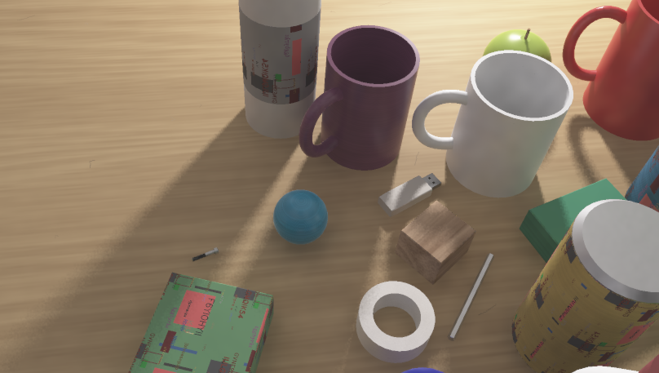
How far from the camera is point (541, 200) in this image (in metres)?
0.507

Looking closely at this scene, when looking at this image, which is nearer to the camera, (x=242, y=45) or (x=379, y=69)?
(x=242, y=45)

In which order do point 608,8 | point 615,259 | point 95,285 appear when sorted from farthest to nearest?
point 608,8, point 95,285, point 615,259

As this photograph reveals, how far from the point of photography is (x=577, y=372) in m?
0.274

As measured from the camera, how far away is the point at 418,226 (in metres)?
0.447

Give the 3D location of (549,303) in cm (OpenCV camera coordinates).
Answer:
(12.9, 6.9, 37.0)

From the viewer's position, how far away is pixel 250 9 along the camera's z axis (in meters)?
0.437

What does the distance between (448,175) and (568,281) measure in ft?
0.606

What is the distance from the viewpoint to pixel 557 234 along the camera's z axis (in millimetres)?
454

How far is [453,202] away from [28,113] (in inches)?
14.17

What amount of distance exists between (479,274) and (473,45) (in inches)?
10.49

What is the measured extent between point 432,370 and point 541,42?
319 mm

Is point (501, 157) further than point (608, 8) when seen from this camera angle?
No

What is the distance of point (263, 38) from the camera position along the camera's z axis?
450 millimetres

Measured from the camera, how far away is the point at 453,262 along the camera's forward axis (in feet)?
1.492

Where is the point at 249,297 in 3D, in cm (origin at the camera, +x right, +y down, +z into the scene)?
(-5.2, 7.2, 40.7)

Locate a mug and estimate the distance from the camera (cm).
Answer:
(634, 66), 50.9 cm

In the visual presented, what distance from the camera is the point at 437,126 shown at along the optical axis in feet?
1.806
